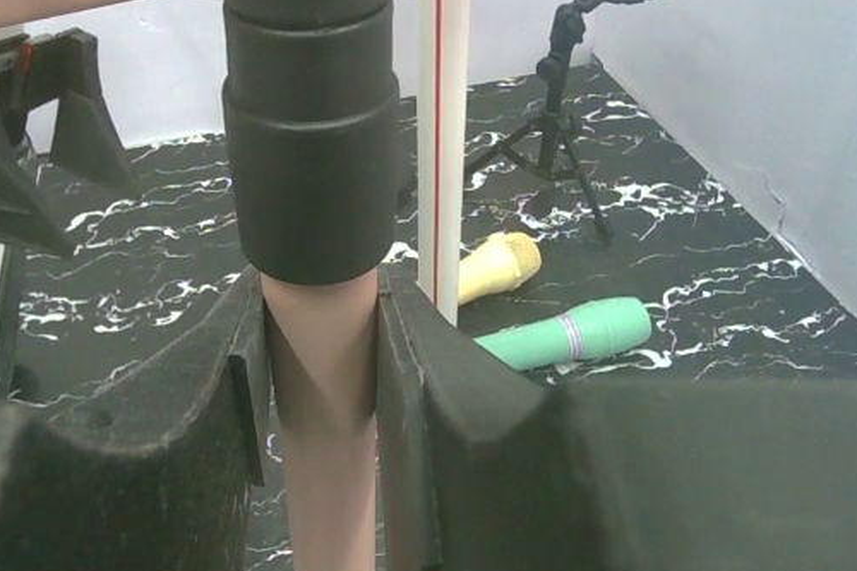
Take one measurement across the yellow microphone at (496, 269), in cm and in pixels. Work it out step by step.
Actual span ≈ 4.9 cm
Opposite edges: (487, 238), (503, 292)
Span in the image = sqrt((503 - 487)^2 + (292 - 238)^2) = 56 px
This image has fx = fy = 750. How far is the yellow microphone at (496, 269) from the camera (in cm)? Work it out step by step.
Depth = focal length * actual span / span in the image = 750 * 4.9 / 56 = 65.6 cm
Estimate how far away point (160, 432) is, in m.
0.062
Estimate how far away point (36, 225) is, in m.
0.445
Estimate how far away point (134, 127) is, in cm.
90.3
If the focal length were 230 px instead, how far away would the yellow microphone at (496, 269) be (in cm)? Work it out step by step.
Depth = focal length * actual span / span in the image = 230 * 4.9 / 56 = 20.1 cm
